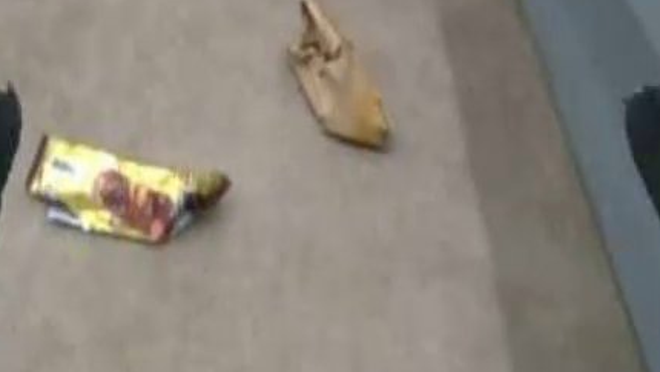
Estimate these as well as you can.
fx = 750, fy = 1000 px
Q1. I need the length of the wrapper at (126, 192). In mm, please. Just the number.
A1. 178

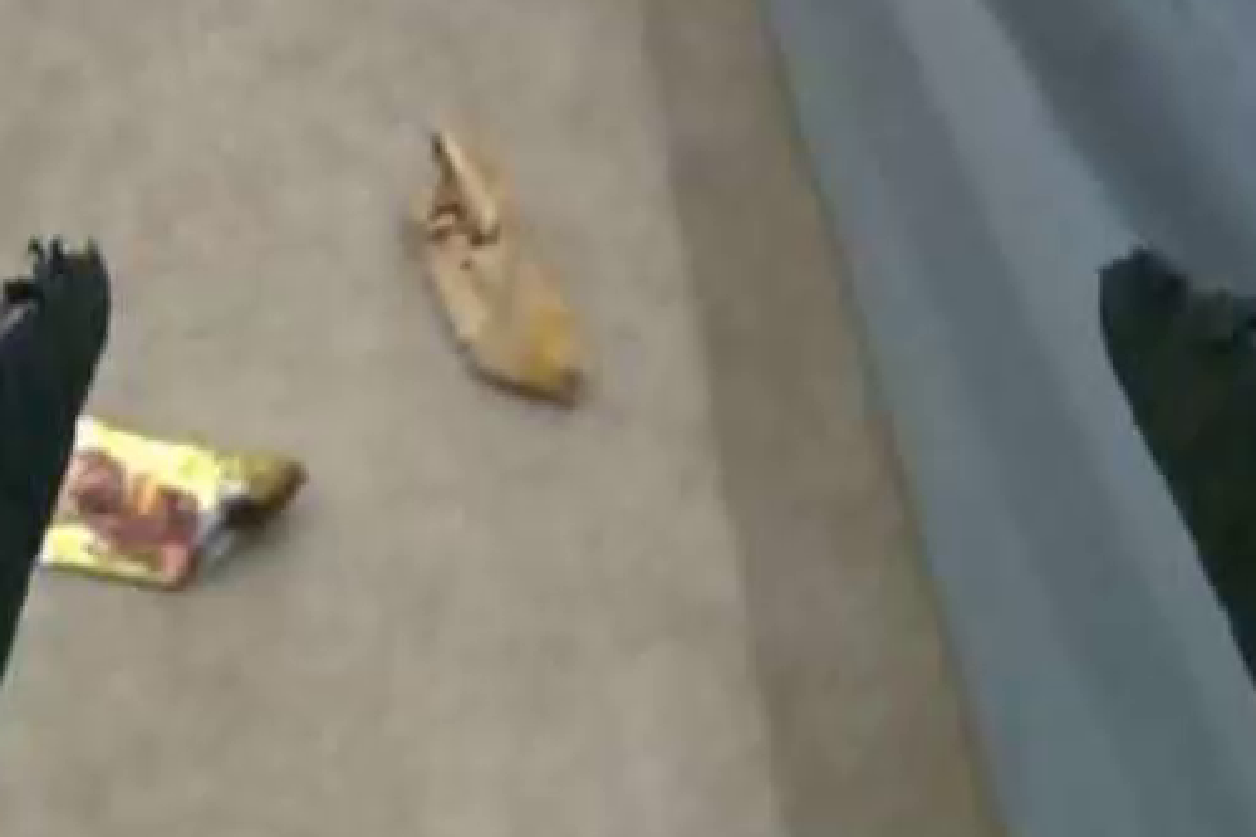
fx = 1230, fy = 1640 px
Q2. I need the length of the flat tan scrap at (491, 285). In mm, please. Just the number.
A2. 163

